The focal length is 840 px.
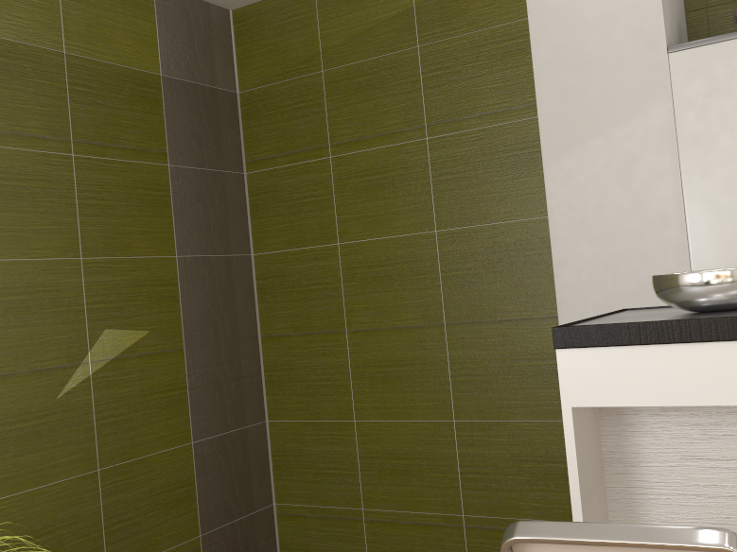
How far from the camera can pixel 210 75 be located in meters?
4.10

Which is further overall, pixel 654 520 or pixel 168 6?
pixel 168 6

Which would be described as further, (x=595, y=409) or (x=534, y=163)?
(x=534, y=163)

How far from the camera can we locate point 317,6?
3992mm

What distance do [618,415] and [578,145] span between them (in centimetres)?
149

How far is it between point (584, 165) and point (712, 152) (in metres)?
0.49

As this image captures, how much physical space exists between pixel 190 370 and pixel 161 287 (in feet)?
1.32

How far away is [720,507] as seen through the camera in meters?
2.04

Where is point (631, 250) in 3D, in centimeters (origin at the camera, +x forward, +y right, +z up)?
(326, 103, 10)

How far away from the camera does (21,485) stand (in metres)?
3.05

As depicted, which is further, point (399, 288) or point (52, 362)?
point (399, 288)

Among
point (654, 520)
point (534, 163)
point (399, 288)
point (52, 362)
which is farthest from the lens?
point (399, 288)

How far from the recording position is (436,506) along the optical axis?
375cm

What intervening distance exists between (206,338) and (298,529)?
3.50ft

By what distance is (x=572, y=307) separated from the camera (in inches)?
133

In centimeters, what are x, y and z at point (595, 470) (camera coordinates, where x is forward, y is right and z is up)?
(213, 58, -50)

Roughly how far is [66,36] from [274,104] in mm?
1074

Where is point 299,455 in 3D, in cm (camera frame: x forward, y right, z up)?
(414, -34, -88)

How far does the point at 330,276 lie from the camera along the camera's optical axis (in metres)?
4.01

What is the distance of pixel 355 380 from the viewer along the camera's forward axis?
395 cm

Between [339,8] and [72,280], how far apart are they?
1748 mm

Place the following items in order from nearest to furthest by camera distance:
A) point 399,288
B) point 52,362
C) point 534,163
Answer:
point 52,362 < point 534,163 < point 399,288

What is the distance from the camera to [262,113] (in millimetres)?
4191
